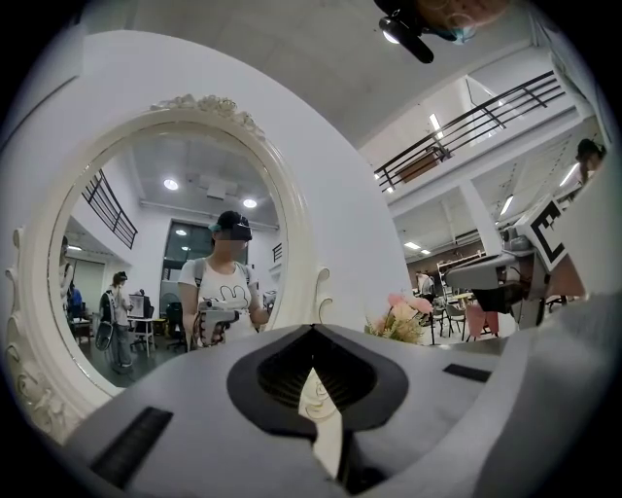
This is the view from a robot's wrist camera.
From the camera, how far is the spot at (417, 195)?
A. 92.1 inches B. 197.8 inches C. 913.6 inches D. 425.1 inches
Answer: A
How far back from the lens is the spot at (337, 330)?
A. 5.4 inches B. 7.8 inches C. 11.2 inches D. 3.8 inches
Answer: D
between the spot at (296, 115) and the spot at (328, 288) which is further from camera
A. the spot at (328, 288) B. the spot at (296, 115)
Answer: B
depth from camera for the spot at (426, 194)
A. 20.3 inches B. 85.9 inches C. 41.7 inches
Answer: B
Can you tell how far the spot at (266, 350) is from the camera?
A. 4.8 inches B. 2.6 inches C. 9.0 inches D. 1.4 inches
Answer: B
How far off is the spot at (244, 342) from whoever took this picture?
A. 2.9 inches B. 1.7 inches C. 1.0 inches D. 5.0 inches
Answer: A
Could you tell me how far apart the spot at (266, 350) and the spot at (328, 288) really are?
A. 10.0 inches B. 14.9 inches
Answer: A
